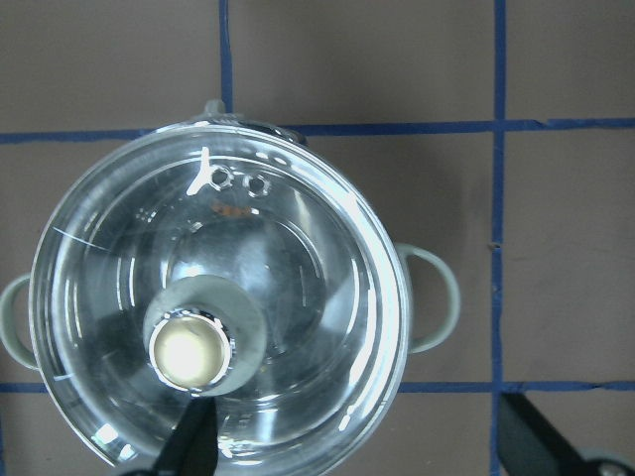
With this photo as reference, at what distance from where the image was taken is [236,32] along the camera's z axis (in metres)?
0.406

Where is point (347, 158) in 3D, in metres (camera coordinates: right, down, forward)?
(0.025, -0.071, 0.412)

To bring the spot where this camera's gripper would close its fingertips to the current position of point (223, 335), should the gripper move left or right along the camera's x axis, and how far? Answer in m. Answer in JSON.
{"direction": "left", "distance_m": 0.060}

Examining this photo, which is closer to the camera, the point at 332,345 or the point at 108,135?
the point at 332,345

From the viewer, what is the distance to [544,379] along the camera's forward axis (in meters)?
0.425

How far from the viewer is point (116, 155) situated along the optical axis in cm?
28.4

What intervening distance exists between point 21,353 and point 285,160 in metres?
0.225

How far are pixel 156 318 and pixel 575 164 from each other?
36.7 centimetres

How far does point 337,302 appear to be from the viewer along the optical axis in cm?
37.4

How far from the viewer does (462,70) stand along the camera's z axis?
40.2 centimetres

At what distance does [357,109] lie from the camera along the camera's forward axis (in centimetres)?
40.8

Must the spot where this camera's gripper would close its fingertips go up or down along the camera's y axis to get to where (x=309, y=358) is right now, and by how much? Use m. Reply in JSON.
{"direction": "down", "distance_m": 0.039}

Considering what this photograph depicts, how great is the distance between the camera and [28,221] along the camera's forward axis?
429 millimetres

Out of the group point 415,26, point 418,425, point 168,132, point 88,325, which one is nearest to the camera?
point 168,132

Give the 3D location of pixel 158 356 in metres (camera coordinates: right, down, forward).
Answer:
(-0.081, 0.060, 0.233)

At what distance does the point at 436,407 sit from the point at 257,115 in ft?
1.031

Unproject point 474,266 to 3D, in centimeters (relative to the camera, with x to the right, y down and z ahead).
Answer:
(14.0, 2.6, 41.8)

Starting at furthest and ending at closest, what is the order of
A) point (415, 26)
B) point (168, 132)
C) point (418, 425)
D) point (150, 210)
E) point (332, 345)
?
1. point (418, 425)
2. point (415, 26)
3. point (332, 345)
4. point (150, 210)
5. point (168, 132)

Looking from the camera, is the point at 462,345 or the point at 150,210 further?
the point at 462,345

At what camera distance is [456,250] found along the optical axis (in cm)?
41.7

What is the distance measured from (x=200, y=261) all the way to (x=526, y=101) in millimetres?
310

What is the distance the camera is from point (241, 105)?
0.411 metres

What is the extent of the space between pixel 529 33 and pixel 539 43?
0.012 m

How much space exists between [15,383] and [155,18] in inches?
14.52

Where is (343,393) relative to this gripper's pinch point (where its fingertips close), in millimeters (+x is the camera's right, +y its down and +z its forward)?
(5, 50, 159)

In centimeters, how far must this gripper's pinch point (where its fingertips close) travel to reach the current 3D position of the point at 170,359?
11.2

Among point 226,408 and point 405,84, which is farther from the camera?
point 405,84
